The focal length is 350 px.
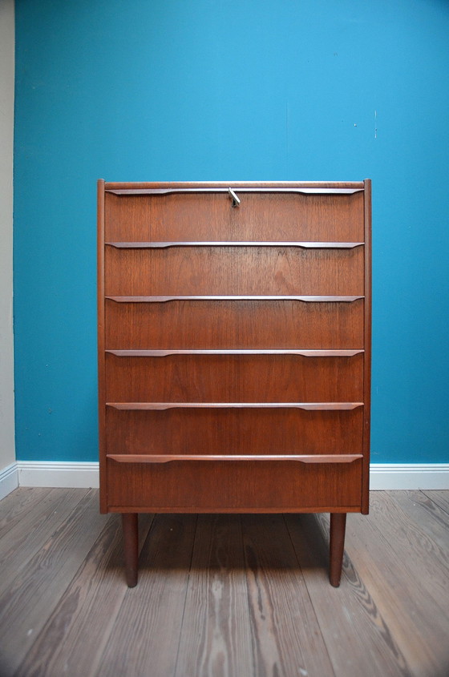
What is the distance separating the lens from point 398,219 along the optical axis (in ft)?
4.67

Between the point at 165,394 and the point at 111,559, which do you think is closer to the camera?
the point at 165,394

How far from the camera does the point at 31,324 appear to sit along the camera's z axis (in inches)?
57.0

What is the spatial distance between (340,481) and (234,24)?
5.60 ft

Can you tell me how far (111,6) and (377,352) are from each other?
1.76 meters

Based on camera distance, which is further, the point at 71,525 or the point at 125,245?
the point at 71,525

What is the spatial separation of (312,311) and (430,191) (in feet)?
3.28

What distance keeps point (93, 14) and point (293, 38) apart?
2.65ft

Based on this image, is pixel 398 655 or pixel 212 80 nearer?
pixel 398 655

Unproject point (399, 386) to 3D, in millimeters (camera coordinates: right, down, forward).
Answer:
(736, 202, 1456)

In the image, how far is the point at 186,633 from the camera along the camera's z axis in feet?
2.55

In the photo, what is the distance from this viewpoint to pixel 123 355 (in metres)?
0.85

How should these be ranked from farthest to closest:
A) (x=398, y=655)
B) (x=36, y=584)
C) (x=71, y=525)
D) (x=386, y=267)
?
(x=386, y=267) → (x=71, y=525) → (x=36, y=584) → (x=398, y=655)

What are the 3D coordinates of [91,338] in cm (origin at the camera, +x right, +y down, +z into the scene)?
(-56, 0, 145)

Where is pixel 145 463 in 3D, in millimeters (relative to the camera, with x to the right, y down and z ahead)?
(-199, 315, 872)

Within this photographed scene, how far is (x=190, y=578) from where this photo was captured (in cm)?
96

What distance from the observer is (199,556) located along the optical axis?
105 centimetres

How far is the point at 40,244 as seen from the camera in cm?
143

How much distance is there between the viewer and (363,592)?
0.91 metres

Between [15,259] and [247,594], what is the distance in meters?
1.46

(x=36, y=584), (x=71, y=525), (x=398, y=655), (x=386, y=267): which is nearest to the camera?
(x=398, y=655)

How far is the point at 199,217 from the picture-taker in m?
0.85

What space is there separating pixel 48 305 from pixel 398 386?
1500 millimetres
